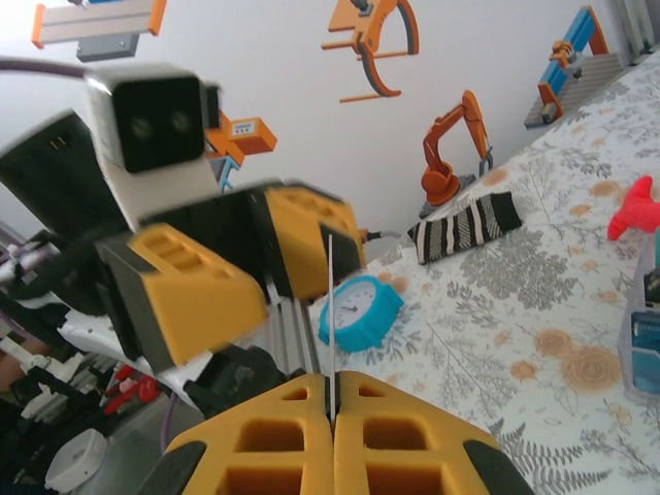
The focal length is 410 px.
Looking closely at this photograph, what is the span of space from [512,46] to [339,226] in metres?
0.655

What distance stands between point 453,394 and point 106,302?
0.340 metres

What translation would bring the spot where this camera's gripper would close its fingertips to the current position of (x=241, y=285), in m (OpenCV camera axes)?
(-0.030, -0.021, 0.041)

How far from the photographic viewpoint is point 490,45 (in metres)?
0.659

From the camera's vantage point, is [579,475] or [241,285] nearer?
[241,285]

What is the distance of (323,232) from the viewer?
180mm

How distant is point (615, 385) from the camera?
12.71 inches

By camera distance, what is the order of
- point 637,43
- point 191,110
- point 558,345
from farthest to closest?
point 637,43, point 558,345, point 191,110

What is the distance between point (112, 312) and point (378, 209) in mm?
597

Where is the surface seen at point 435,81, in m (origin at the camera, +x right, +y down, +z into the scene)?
(0.173, -0.272, 0.667)

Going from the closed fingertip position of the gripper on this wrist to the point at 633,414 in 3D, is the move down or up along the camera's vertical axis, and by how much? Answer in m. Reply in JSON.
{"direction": "down", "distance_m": 0.091}

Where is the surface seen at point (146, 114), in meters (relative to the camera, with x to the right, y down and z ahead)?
(-0.080, -0.057, 0.175)

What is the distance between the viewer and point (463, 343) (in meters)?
0.445

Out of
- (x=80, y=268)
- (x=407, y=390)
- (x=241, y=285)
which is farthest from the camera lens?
(x=407, y=390)

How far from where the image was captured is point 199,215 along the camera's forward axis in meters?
0.198

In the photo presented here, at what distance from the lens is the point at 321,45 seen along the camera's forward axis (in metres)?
0.616

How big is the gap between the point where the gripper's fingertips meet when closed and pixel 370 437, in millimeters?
23

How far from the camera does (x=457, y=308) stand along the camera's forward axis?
48.9 cm

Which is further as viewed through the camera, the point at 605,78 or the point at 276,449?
the point at 605,78

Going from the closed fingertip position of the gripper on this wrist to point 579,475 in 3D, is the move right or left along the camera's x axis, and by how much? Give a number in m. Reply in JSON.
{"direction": "right", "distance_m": 0.181}

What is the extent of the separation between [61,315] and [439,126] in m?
0.617

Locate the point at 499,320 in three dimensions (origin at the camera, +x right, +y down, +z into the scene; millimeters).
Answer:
(183, 80, 439)

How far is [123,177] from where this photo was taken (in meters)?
0.183

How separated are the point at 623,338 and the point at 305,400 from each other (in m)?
0.320

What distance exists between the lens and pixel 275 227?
0.676 ft

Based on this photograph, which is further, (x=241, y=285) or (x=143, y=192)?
(x=143, y=192)

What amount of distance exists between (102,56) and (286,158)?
29.8 cm
